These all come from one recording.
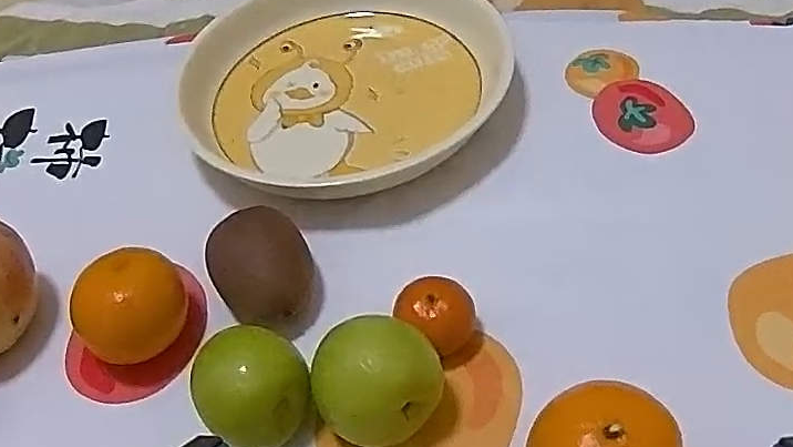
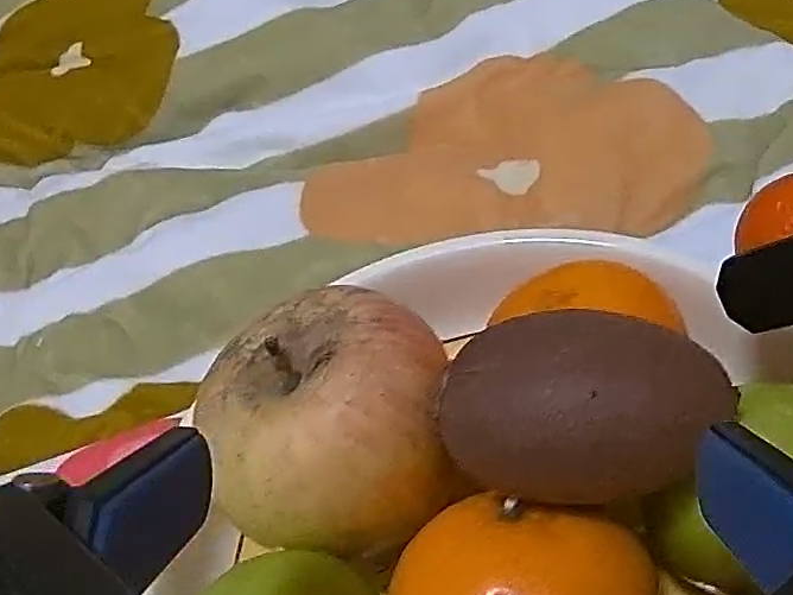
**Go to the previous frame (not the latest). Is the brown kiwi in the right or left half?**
left

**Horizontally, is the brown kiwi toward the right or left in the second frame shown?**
right

